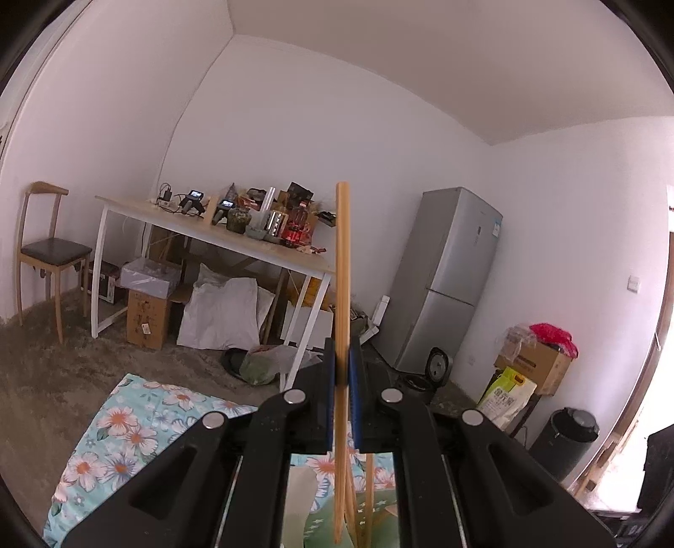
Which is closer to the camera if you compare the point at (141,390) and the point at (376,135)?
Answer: The point at (141,390)
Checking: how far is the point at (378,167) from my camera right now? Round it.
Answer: About 2.1 m
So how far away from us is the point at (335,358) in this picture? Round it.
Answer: About 0.1 m
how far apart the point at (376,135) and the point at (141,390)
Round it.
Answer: About 2.4 m
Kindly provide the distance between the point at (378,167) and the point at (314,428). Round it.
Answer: About 2.3 m
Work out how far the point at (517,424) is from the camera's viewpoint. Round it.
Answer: About 1.2 m
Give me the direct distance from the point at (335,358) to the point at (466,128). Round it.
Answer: About 3.0 m
